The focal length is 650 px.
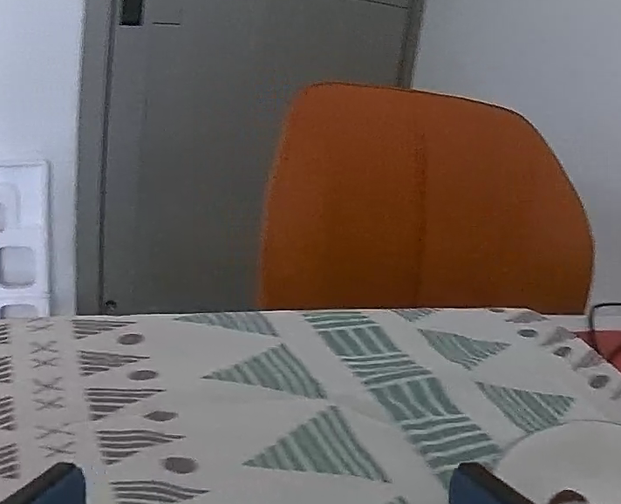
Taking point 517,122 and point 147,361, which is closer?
point 147,361

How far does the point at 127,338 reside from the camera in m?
0.450

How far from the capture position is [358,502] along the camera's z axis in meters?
0.324

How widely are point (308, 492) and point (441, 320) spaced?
0.868 feet

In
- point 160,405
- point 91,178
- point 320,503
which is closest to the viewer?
point 320,503

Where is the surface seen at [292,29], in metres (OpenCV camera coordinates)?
(-0.042, -0.589, 1.644)

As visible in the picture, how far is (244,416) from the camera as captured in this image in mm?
383

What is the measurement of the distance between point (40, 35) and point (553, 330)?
1372 mm

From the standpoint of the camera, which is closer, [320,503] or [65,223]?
[320,503]

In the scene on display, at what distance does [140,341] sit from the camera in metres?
0.449

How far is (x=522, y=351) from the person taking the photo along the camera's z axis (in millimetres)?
520

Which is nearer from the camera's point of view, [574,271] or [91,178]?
[574,271]

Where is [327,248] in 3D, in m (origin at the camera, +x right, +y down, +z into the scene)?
(0.019, -0.004, 0.731)

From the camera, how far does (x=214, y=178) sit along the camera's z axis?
5.629 ft

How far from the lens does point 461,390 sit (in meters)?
0.449

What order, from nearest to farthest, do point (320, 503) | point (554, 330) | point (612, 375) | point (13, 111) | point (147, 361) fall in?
point (320, 503) → point (147, 361) → point (612, 375) → point (554, 330) → point (13, 111)

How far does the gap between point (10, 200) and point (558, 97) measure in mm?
1313

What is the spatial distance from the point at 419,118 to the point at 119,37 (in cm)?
96.2

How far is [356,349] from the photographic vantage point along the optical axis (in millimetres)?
483

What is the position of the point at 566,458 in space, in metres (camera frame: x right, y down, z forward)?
(0.150, 0.116, 0.342)

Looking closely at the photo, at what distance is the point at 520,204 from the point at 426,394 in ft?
1.632

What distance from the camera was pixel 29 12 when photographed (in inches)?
55.13

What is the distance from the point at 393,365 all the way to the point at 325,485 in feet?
0.482
